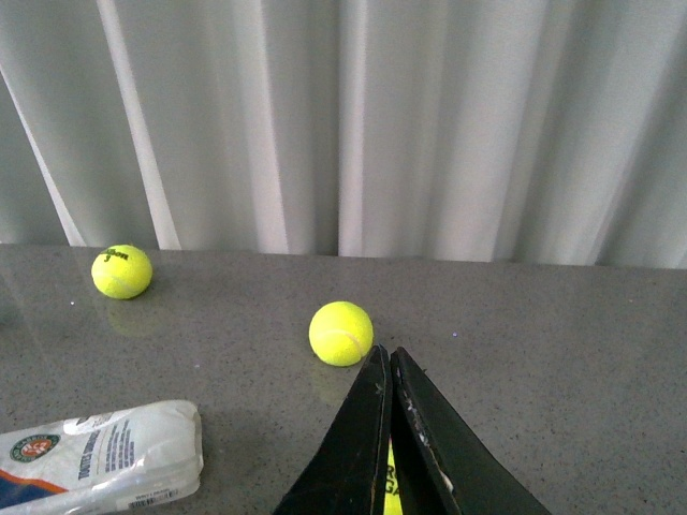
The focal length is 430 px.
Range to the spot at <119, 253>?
~530 mm.

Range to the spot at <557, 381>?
~446 mm.

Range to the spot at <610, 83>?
~511 mm.

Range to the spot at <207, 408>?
~407 mm.

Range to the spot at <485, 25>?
~477 mm.

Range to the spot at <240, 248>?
~676 mm.

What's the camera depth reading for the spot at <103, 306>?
~543 mm.

